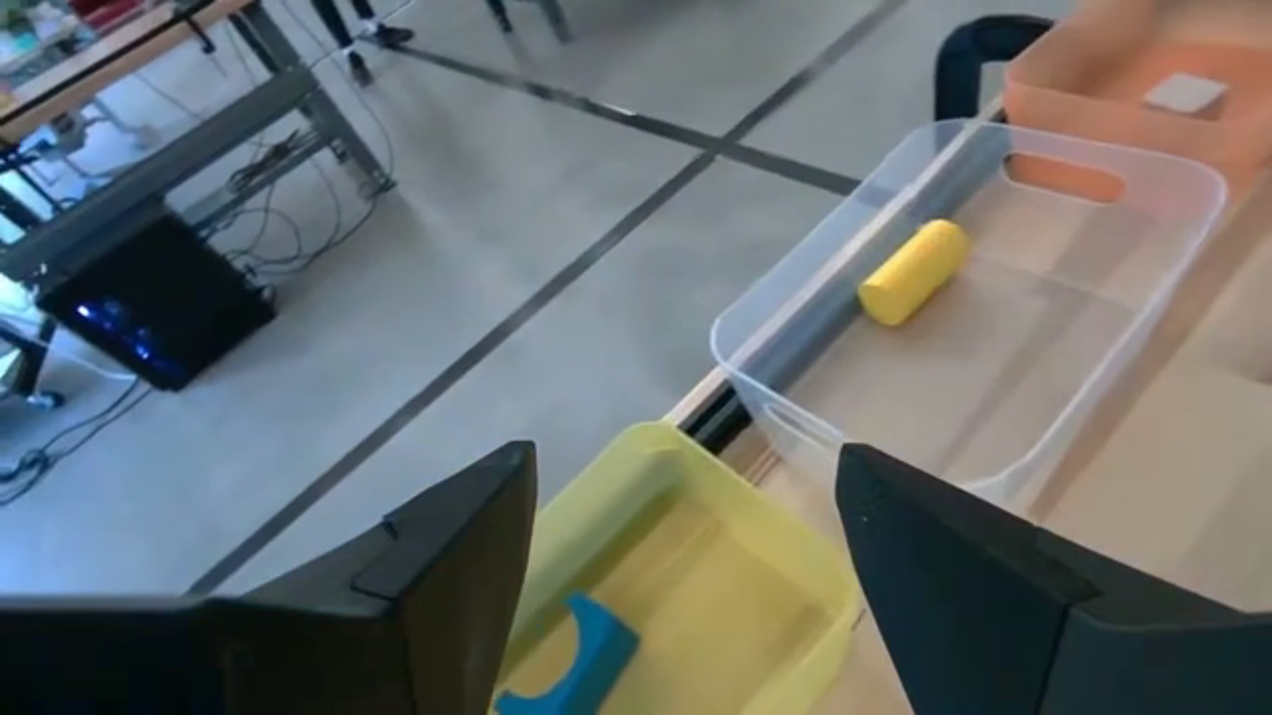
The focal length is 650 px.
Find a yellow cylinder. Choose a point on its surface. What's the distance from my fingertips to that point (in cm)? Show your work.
Where the fingertips would meet: pixel (700, 476), depth ≈ 11.0 cm
Yellow cylinder: pixel (925, 261), depth ≈ 35.5 cm
Forward = object depth − fingertip depth = 35.5 − 11.0 = 24.5 cm
Right of the fingertips ≈ 14.8 cm
Down from the fingertips ≈ -7.6 cm
Straight-line distance = √(forward² + right² + down²) = √(24.5² + 14.8² + (-7.6)²) = 29.6 cm
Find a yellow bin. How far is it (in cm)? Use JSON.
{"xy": [664, 537], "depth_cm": 33.3}
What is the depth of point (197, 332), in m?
2.379
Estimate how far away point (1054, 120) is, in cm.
35.9
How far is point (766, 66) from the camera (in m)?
2.445
